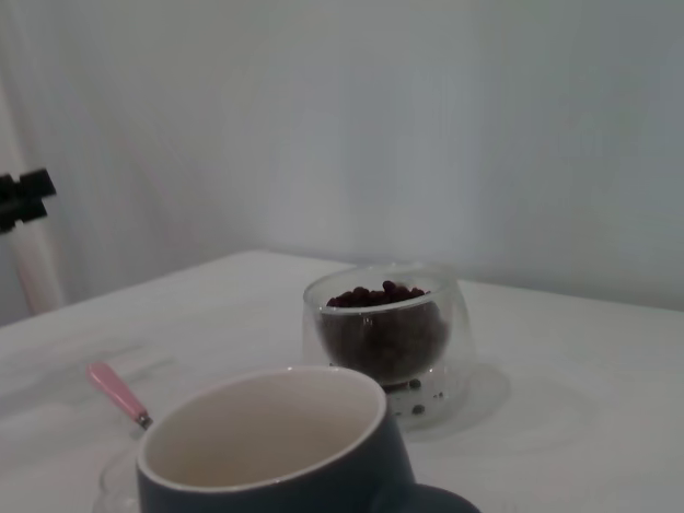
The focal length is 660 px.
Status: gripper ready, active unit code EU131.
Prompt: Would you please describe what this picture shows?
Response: A dark mug with a pale interior stands on a white surface in front of a clear double-walled container of small dark pieces, with a pink-handled utensil to the left.

Prompt: camera to point 30,91 distance pls
I need it in cm. Leave out the unit.
Response: 104.5

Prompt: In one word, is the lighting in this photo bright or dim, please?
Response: Dim

Prompt: between point 477,386 and point 143,50 which is further from camera
Response: point 143,50

Prompt: Am I right that the pink handle seen at 118,395 is closer to the camera than point 274,181, or not?
Response: Yep

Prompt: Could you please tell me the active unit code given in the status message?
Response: The active unit code is EU131.

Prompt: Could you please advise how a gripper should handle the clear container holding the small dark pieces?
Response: Gently, keeping it upright

Prompt: Depth reading at point 611,123 in cm? Leave out the unit.
Response: 46.9

